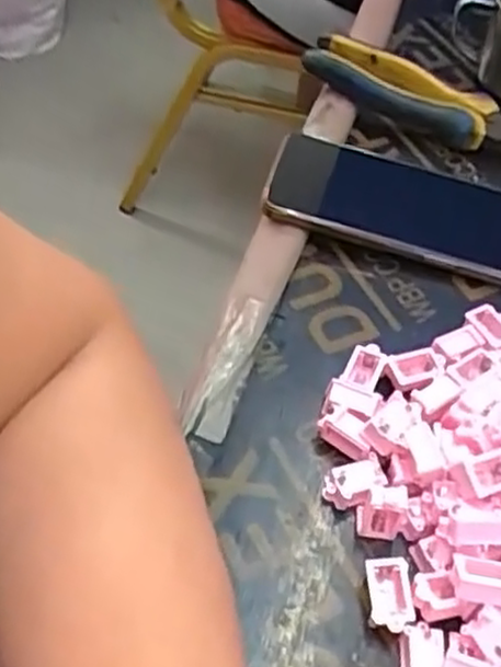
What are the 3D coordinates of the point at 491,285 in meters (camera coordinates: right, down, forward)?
(0.141, -0.028, 0.466)

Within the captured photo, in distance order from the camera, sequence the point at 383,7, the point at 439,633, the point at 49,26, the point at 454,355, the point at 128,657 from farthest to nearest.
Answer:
the point at 49,26, the point at 383,7, the point at 454,355, the point at 439,633, the point at 128,657

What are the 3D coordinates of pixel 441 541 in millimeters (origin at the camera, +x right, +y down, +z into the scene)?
(86, 94, 355)

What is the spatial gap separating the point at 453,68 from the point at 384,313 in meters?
0.248

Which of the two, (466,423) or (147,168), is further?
(147,168)

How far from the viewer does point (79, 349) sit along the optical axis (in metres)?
0.324

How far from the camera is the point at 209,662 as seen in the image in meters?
0.273

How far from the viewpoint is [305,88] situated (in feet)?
3.786

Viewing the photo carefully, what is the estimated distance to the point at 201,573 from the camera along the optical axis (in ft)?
0.962

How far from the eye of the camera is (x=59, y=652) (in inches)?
10.70

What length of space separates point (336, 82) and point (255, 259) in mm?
172

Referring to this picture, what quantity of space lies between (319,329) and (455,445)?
10.6 cm

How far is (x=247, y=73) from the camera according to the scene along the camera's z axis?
1.185 meters

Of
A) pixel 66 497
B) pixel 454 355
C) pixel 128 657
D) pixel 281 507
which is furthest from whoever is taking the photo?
pixel 454 355

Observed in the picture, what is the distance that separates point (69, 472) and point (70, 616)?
5.2 centimetres

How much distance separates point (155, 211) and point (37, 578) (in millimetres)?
1218

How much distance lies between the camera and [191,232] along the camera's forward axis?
4.726 feet

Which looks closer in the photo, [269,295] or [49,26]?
[269,295]

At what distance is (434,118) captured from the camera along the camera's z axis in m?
0.536

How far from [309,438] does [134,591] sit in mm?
147

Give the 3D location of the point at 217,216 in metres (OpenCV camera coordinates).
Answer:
(-0.059, -0.209, 1.406)

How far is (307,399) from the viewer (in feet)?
1.356

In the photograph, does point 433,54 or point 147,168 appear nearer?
point 433,54
